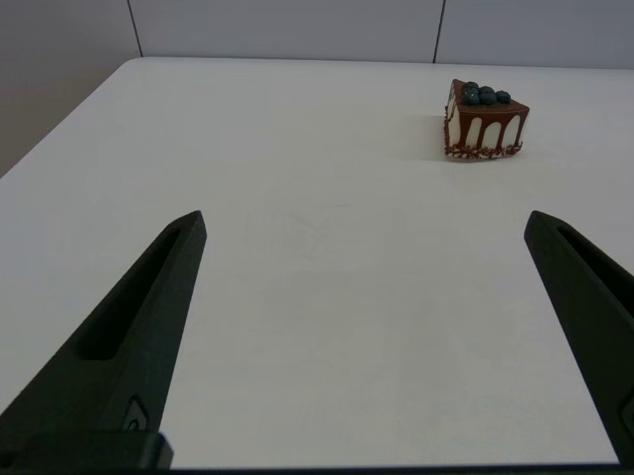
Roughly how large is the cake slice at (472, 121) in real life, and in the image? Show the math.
Real span ≈ 7.0 cm
Endpoints: (445, 117), (522, 131)
Span in pixels = √((522 − 445)² + (131 − 117)²) = 78 px
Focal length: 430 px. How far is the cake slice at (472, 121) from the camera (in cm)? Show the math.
Depth = focal length × real span ÷ span in pixels = 430 × 7.0 ÷ 78 = 38.6 cm
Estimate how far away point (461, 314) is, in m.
0.250
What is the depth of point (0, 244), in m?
0.285
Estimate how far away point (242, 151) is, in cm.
38.9
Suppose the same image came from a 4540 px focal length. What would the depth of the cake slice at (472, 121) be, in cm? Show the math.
Depth = focal length × real span ÷ span in pixels = 4540 × 7.0 ÷ 78 = 407.4 cm
